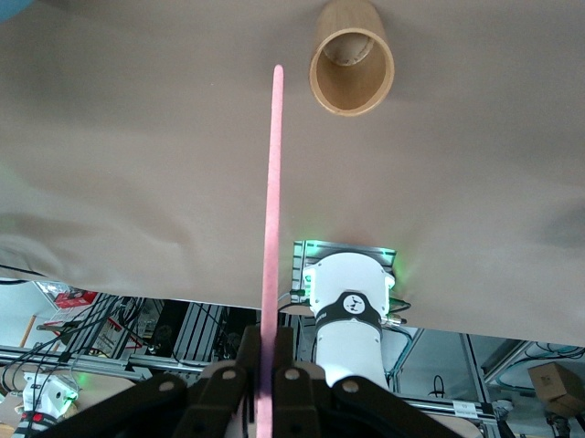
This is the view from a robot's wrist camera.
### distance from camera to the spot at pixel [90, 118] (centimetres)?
About 54.2 cm.

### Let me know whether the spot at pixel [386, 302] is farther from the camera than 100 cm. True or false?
False

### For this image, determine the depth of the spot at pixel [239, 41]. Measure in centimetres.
Roughly 44.3 cm.

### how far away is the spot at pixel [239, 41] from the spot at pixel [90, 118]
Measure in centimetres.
27.5 cm or so.

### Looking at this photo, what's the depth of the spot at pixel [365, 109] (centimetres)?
That's 35.7 cm.

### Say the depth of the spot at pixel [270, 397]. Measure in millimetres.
Roughly 133 mm from the viewpoint.

